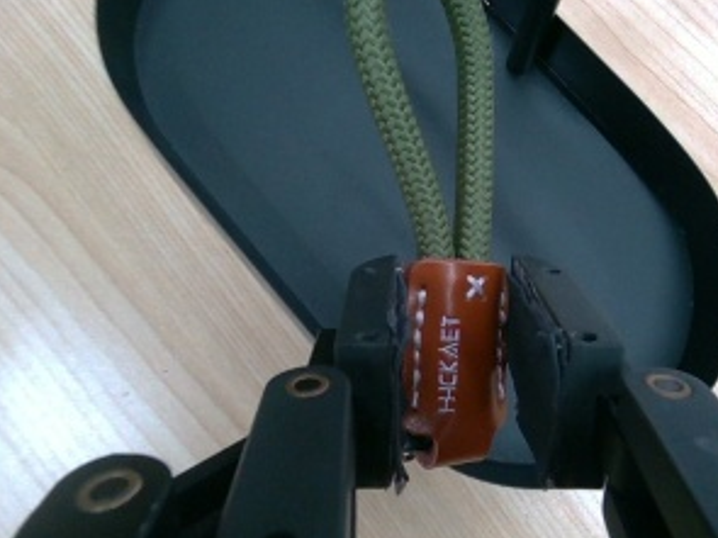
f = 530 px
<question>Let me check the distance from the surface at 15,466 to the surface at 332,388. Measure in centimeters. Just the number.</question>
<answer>22</answer>
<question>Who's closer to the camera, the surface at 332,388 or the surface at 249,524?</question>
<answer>surface at 249,524</answer>
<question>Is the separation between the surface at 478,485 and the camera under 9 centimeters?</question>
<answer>no</answer>
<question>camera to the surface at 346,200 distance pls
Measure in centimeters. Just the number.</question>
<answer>23</answer>
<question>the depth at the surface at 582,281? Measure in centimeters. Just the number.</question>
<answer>21</answer>
